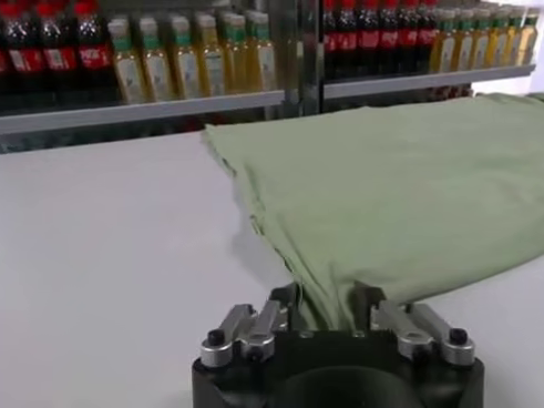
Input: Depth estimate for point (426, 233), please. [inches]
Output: 11.2 inches
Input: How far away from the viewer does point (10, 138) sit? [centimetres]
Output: 114.7 centimetres
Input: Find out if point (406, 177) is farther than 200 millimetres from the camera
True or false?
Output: true
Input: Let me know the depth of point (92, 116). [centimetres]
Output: 94.7 centimetres
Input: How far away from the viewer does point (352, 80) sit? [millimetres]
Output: 1116 millimetres
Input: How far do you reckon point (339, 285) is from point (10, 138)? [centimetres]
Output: 123.8 centimetres
